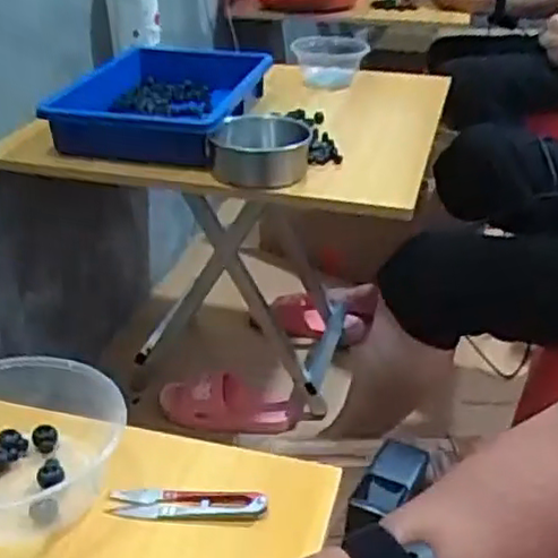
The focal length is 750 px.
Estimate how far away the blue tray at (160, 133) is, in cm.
111.8
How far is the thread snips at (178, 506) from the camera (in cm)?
49.0
